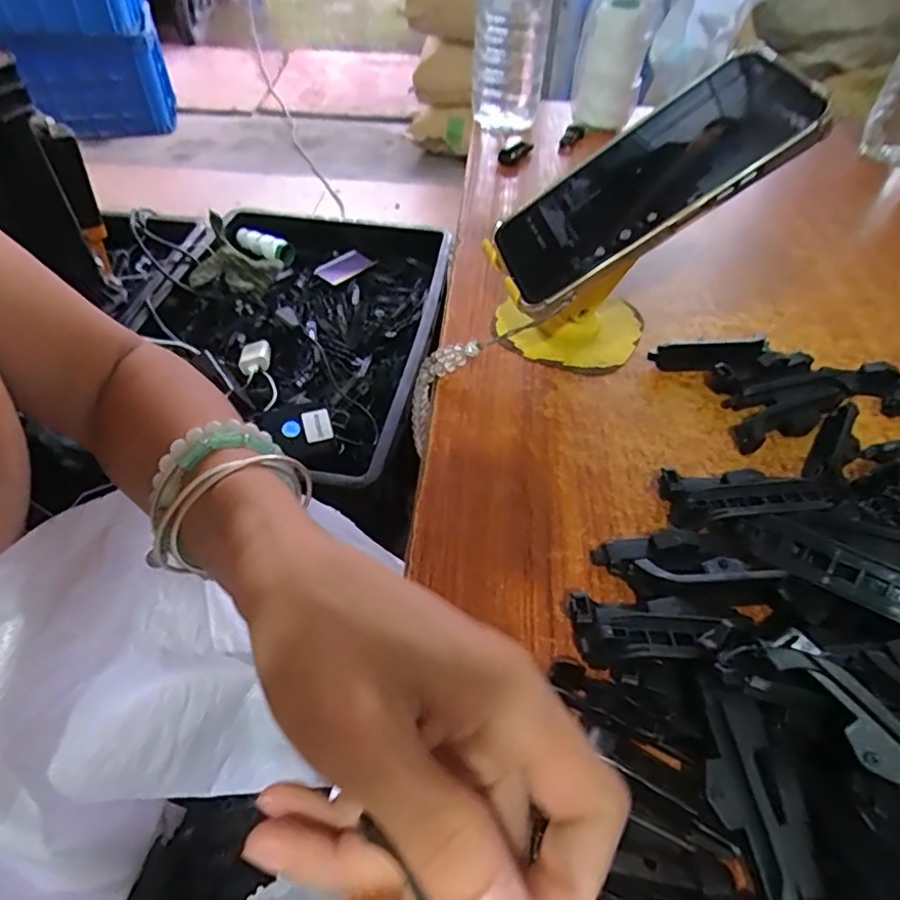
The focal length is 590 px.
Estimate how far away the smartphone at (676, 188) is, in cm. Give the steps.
Edge pixels: (510, 279), (810, 80)
True size across the view ≈ 19.2 cm
Size in the image = √((810 - 510)² + (279 - 80)²) = 360 px
Distance = focal length × true size / size in the image = 590 × 19.2 / 360 = 31.5 cm
